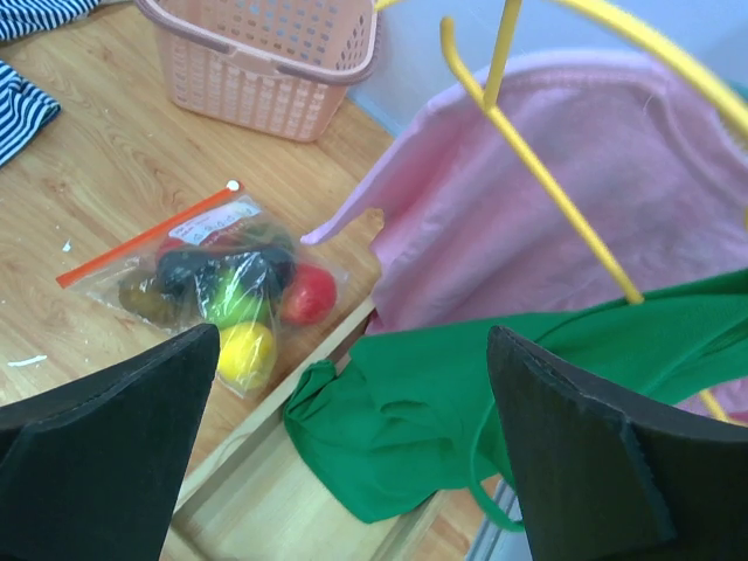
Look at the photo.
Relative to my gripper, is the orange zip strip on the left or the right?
left
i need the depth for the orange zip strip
about 47.3 centimeters
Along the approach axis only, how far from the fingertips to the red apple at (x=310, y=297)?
about 25.0 centimeters
